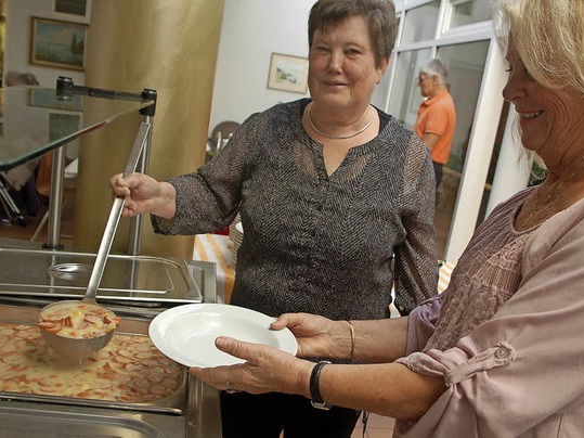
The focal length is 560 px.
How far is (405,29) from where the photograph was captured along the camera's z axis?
19.0ft

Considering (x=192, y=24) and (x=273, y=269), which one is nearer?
(x=273, y=269)

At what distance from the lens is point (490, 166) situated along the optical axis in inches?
144

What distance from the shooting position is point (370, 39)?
1.19m

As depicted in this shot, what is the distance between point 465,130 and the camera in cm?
395

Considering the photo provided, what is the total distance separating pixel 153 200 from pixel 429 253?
0.62m

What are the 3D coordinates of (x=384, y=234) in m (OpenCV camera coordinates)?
(0.19, 0.03, 1.17)

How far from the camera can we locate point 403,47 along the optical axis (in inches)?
223

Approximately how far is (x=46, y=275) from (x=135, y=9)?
73 centimetres

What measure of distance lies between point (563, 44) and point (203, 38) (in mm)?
1130

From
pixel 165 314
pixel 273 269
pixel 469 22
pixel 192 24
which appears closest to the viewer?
pixel 165 314

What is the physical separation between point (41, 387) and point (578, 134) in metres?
0.84

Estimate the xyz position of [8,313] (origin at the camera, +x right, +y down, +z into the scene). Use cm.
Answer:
(-52, 18, 105)

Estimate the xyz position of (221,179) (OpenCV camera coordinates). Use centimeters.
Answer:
(-16, -9, 129)

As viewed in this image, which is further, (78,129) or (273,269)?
(273,269)

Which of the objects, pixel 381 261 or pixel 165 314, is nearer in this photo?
pixel 165 314

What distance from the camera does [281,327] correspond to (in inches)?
39.6

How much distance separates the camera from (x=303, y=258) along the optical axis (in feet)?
3.82

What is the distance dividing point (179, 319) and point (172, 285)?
28 cm

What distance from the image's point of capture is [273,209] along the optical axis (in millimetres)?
1186

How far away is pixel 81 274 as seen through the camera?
1226 millimetres

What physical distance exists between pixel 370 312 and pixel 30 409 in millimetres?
692

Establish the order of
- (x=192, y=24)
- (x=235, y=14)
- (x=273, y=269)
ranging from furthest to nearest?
(x=235, y=14) → (x=192, y=24) → (x=273, y=269)
